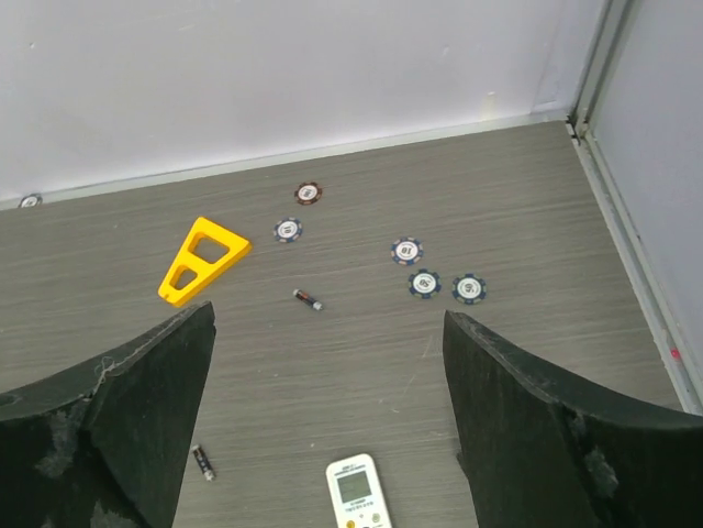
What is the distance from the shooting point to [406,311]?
570mm

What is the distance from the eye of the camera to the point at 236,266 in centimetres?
64.1

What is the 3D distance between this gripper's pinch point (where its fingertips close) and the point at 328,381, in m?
0.408

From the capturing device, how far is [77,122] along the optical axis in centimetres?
67.7

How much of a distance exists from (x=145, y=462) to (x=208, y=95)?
0.638 meters

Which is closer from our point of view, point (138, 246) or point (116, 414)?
point (116, 414)

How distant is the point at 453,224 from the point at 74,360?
525 mm

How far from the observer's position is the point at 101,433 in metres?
0.078

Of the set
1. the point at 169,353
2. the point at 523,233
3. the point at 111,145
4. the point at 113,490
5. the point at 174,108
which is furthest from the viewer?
the point at 111,145

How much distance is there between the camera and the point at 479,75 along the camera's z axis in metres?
0.650

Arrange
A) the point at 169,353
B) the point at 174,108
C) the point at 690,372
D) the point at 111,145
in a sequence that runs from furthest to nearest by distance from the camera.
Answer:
the point at 111,145 → the point at 174,108 → the point at 690,372 → the point at 169,353

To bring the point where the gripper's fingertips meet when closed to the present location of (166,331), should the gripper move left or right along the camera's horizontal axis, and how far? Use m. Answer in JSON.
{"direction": "left", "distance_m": 0.037}

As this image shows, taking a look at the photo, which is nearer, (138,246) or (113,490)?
(113,490)

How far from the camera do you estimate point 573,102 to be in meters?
0.692

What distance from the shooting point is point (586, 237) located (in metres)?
0.587

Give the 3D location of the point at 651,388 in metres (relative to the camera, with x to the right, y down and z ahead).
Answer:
(0.304, 0.127, 0.487)

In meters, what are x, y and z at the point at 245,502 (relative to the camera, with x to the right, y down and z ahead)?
(-0.110, 0.247, 0.487)

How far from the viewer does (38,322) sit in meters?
0.643

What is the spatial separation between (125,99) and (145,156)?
0.110m

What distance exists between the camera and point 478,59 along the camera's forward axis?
2.068 ft

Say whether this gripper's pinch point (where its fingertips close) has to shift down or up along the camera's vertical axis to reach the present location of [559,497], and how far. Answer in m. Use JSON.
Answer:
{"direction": "down", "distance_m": 0.019}

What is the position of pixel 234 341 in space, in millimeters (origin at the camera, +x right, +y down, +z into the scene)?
(-145, 96, 584)

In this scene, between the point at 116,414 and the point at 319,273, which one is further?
the point at 319,273

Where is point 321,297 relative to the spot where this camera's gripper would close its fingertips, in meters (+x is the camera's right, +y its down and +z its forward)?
(-0.030, 0.025, 0.448)

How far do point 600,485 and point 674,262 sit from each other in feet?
1.770

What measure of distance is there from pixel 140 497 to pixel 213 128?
2.216 ft

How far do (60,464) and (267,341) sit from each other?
519 mm
